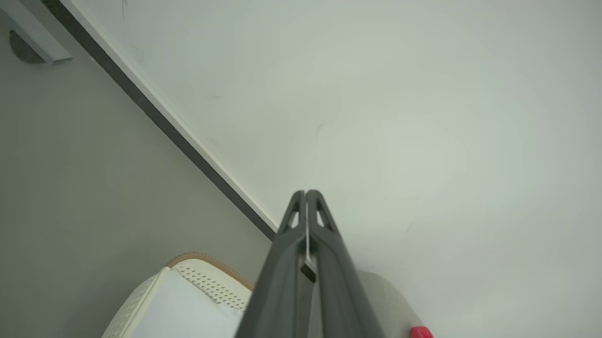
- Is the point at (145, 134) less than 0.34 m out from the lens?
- No
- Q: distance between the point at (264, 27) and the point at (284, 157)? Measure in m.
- I'd say 0.31 m.
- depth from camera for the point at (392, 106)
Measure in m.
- 0.52 m.
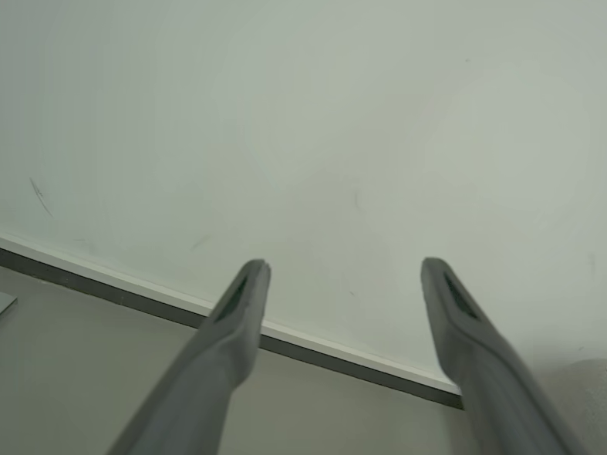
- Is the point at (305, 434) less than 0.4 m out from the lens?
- No
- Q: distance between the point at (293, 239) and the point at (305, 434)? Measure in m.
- I'd say 0.34 m.
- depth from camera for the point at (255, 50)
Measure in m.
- 0.50 m.
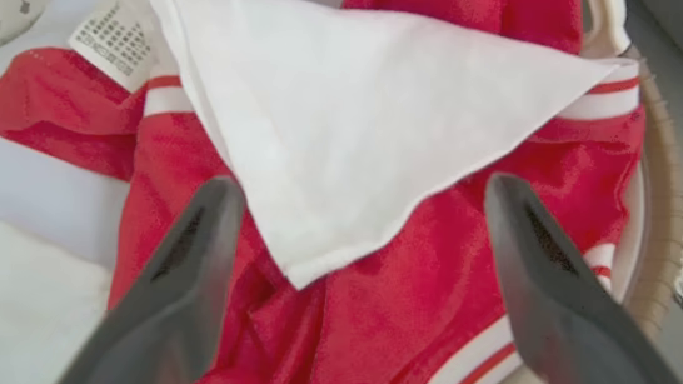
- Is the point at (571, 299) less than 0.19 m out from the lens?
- Yes
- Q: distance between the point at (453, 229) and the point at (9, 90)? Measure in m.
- I'd say 0.16 m.
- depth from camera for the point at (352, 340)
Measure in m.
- 0.17 m.
